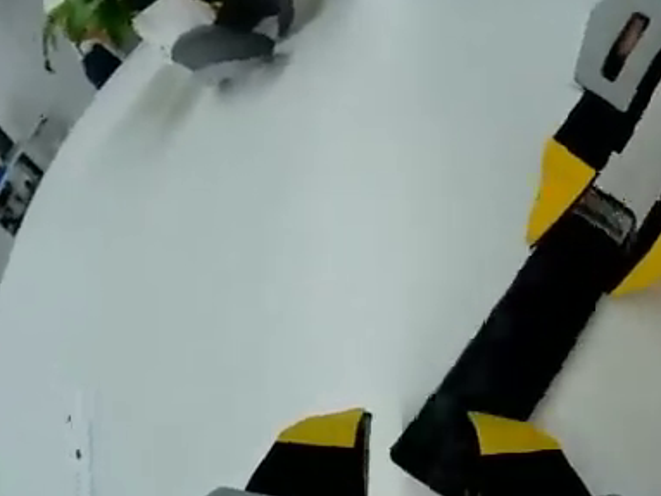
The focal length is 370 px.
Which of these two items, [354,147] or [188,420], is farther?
[354,147]

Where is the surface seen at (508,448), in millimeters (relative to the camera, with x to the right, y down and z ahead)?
(42, 53, 76)

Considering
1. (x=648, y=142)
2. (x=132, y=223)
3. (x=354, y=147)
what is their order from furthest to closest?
(x=132, y=223), (x=354, y=147), (x=648, y=142)

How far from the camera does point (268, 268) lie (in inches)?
8.47

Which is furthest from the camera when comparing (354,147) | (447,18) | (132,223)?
(132,223)

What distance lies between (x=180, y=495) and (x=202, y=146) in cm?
28.4

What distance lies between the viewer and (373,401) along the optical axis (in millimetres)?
153

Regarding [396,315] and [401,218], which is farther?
[401,218]

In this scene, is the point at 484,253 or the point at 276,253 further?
the point at 276,253

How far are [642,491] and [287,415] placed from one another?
0.166 meters

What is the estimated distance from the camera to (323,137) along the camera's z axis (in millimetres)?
254

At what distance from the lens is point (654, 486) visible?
7.9 centimetres

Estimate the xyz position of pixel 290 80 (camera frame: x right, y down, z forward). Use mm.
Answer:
(-44, -155, 320)

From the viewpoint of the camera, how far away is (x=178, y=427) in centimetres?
19.1

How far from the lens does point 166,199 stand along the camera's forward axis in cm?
30.7

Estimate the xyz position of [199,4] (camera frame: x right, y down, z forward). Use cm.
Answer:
(-18.7, -29.4, 36.6)

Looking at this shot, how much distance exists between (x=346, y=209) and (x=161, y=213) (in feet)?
0.603

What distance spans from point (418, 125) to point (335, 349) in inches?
5.83

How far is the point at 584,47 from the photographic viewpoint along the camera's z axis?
85 millimetres

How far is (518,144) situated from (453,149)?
0.040m

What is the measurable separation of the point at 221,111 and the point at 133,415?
0.284 meters

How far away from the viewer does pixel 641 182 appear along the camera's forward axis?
139 millimetres

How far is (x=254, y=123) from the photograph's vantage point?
0.998ft
